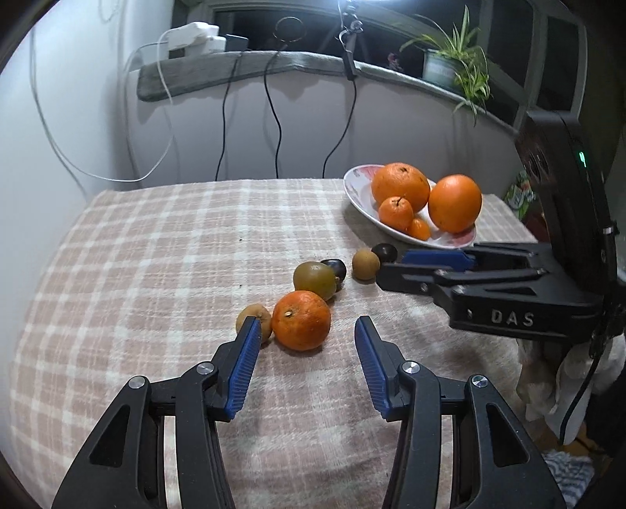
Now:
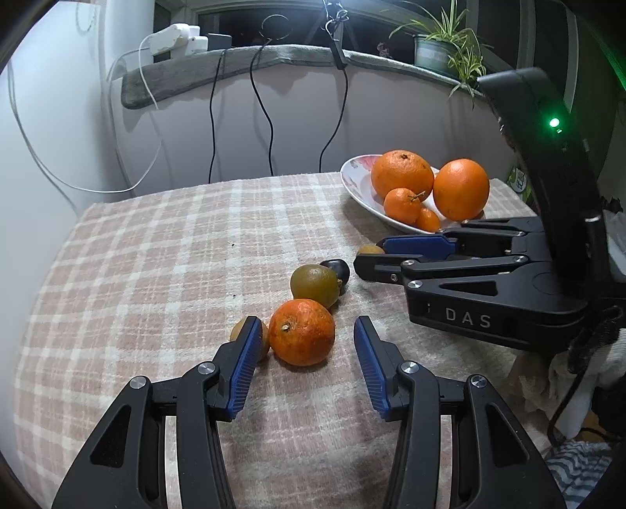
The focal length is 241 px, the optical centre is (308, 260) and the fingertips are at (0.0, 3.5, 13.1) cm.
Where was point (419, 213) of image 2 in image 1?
[411, 222]
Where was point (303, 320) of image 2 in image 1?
[304, 308]
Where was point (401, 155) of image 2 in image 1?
[401, 168]
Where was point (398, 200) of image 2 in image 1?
[393, 209]
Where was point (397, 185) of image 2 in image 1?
[394, 195]
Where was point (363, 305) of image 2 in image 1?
[356, 302]
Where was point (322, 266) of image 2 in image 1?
[323, 264]
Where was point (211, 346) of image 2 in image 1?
[217, 329]
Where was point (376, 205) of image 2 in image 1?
[374, 212]
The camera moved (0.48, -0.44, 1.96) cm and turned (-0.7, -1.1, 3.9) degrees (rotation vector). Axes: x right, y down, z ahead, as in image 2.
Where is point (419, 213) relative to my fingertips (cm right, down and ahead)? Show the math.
In image 1: (411, 222)
Lens distortion: small
Without the rotation = (411, 222) rotated by (0.7, 1.1, -3.9) degrees = (414, 211)
Parallax in x = 414 - 419 = -5 px, too small to triangulate
Depth by eye ≈ 21.4 cm
Right of the camera ≈ 10.8 cm
Down from the camera ≈ -4.6 cm
Offset = (right, down, depth) - fingertips = (10.8, -4.6, 21.4) - (0.0, 3.5, 13.1) = (10.8, -8.1, 8.3) cm
Would closing now pinch that exact spot? no
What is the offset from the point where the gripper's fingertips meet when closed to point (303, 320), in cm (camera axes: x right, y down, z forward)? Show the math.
In image 1: (304, 308)
Lens distortion: small
Without the rotation = (304, 308) rotated by (0.7, 1.1, -3.9) degrees = (312, 305)
Parallax in y = 305 - 320 = -15 px
Pixels from centre = 305 - 260 = 45 px
Depth = (focal length × move down - pixels from centre × move ahead) / parallax = (241 × (-0.44) - 45 × 1.96) / (-15) = (-106.04 - 88.2) / (-15) = -194.24 / (-15) = 12.9 cm
Right of the camera = (x - centre x) × depth / focal length = (303 - 308) × 12.9 / 241 = -0.3 cm
Down from the camera = (y - centre y) × depth / focal length = (320 - 260) × 12.9 / 241 = 3.2 cm
Offset = (right, down, depth) - fingertips = (-0.3, 3.2, 12.9) - (0.0, 3.5, 13.1) = (-0.3, -0.3, -0.2) cm
Would closing now pinch that exact spot? yes
